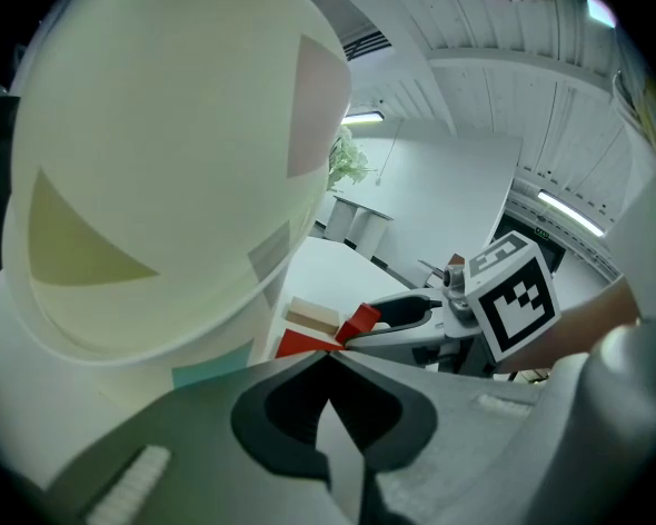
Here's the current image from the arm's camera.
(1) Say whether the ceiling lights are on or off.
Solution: The ceiling lights are on.
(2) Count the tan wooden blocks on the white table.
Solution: One
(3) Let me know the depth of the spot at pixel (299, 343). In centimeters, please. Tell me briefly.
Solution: About 13.9 cm from the camera.
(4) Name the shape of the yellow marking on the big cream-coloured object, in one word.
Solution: Triangle
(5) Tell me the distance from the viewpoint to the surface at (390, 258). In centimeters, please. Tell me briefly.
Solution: About 250.6 cm from the camera.
